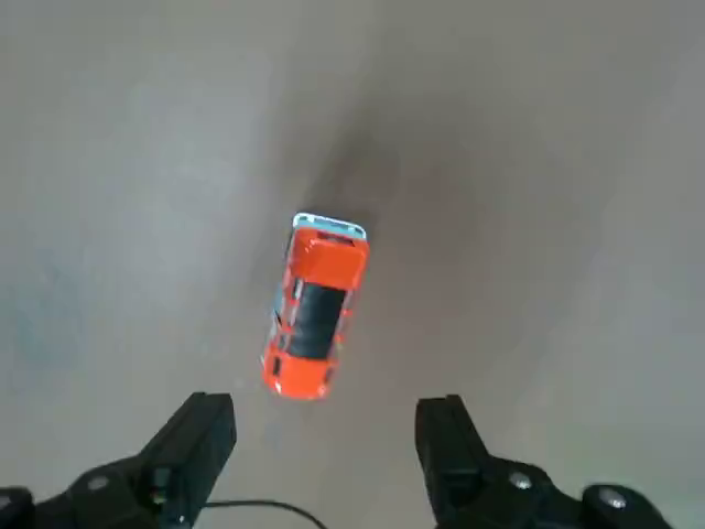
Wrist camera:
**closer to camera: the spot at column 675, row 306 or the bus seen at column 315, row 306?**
the bus seen at column 315, row 306

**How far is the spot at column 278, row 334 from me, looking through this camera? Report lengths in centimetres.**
~27.5 centimetres

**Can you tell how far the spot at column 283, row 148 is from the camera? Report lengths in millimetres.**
~282 millimetres

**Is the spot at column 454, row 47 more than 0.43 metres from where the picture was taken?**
no

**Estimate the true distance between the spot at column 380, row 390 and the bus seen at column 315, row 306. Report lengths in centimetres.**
~12.2 centimetres

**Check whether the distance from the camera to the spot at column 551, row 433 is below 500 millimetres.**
yes

